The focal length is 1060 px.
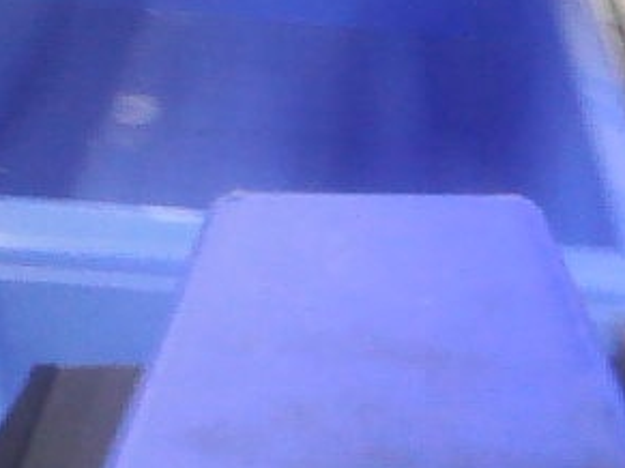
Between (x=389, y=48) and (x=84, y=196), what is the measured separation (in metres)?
0.268

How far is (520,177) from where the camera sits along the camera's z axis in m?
0.577

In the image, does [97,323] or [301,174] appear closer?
[97,323]

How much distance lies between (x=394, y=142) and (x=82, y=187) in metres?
0.198

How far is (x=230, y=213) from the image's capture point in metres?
0.111

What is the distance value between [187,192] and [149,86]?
123 mm

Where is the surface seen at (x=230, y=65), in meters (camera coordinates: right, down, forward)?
(-0.058, -0.120, 0.752)

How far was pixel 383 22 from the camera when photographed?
79.5 centimetres

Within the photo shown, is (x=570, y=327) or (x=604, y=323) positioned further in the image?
(x=604, y=323)

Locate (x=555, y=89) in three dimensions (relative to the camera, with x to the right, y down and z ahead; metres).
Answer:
(0.118, -0.071, 0.509)

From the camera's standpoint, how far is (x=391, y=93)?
2.412 feet

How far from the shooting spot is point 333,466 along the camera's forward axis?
7.4 centimetres

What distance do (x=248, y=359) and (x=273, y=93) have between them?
0.650 metres

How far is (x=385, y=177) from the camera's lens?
2.155 feet

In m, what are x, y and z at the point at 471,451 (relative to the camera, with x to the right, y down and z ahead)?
(0.011, 0.015, 0.076)

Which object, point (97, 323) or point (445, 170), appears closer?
point (97, 323)

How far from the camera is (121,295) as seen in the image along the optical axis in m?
0.382

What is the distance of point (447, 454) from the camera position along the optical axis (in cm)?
7.5

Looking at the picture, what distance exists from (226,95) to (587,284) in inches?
16.32

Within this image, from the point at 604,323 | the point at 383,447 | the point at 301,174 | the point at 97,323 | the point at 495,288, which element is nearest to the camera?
the point at 383,447

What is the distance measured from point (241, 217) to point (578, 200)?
0.360 meters

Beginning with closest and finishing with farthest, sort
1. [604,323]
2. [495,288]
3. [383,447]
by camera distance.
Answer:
1. [383,447]
2. [495,288]
3. [604,323]

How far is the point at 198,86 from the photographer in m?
0.730
